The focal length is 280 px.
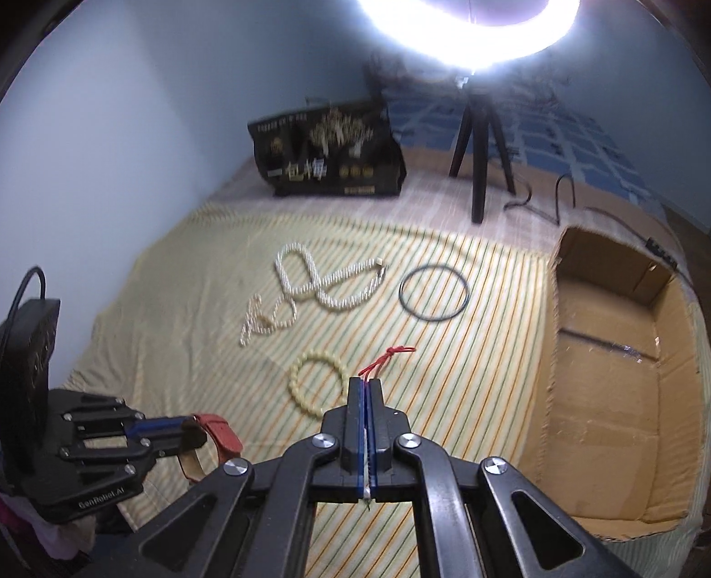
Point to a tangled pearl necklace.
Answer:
(310, 291)

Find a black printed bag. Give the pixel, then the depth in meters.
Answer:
(329, 149), 0.379 meters

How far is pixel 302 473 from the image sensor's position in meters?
0.059

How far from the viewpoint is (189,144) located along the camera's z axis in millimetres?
466

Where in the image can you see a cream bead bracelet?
[310, 382]

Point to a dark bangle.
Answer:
[434, 294]

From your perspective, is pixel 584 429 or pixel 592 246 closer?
pixel 584 429

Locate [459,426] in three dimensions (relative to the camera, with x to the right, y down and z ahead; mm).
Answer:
(79, 103, 184)

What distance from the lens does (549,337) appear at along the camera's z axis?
0.559ft

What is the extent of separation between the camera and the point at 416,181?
0.421 metres

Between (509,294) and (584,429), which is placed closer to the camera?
(584,429)

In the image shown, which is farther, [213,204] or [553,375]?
[213,204]

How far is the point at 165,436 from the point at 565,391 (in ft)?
0.991

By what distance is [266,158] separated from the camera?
419 millimetres

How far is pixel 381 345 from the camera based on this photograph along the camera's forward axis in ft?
0.796

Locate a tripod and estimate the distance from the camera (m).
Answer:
[479, 146], 0.296 m

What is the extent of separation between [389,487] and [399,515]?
0.140 meters

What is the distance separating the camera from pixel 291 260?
13.54 inches

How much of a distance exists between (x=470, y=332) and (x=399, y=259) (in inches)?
4.54

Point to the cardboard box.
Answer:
(606, 382)

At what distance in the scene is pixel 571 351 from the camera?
0.628 feet

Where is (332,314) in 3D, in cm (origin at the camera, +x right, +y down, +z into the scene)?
(-2.3, 2.5, 27.7)

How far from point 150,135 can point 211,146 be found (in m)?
0.162
